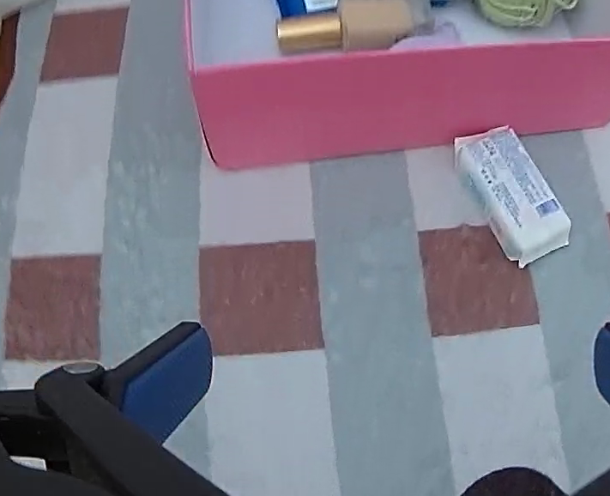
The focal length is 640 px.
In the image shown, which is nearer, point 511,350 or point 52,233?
point 511,350

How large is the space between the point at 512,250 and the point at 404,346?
0.288 ft

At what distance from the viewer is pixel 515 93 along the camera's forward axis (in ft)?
1.18

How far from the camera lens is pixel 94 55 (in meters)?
0.44

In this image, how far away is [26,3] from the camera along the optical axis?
459mm

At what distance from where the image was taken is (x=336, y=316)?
0.37 meters

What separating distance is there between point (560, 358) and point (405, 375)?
0.10 meters

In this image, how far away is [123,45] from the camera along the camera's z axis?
446 millimetres

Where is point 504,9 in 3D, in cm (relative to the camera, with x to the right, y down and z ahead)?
(13.7, -16.7, 41.1)

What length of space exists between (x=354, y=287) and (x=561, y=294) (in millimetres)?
129

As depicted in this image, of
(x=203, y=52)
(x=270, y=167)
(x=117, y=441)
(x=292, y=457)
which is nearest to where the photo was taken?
(x=117, y=441)

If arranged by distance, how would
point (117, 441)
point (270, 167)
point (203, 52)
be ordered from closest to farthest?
1. point (117, 441)
2. point (203, 52)
3. point (270, 167)

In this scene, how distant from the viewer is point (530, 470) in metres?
0.34

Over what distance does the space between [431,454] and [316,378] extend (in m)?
0.08

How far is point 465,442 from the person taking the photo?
0.34m

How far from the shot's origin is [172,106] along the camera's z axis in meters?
0.43

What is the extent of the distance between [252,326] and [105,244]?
108 mm

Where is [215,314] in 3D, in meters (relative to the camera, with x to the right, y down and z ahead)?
(-0.053, 0.039, 0.374)

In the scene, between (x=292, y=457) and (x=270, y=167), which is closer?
(x=292, y=457)

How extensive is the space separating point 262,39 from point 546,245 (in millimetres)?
242

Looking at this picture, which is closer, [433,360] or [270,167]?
[433,360]

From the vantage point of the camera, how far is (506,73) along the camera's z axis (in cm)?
33.6

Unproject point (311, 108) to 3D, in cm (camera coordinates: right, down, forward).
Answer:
(0.3, -7.7, 35.0)
